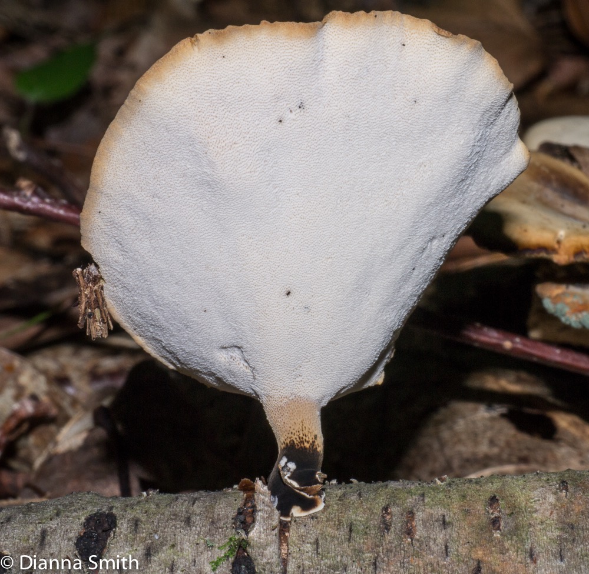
The direct distance between the wood fragment located at (92, 302) and the mushroom located at (293, 206) works out to 4cm.
The 3D distance between the mushroom stem located at (297, 457) and point (505, 403) comes to 7cm.
The range from the camera to point (134, 189) is 12cm.
